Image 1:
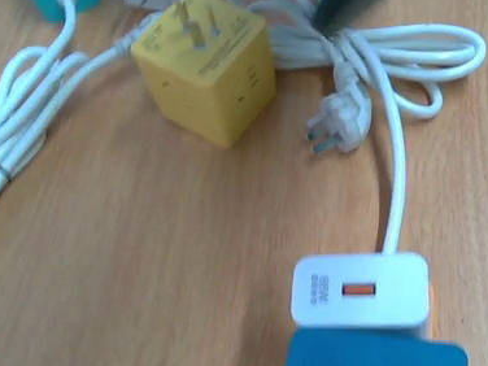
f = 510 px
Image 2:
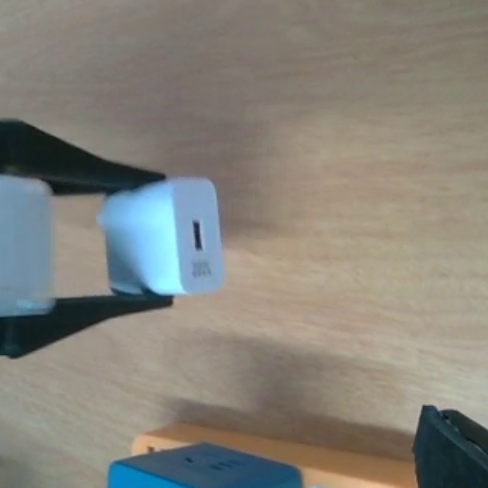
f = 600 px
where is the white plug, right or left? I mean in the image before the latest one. right
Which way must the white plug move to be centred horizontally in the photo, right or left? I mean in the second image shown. right
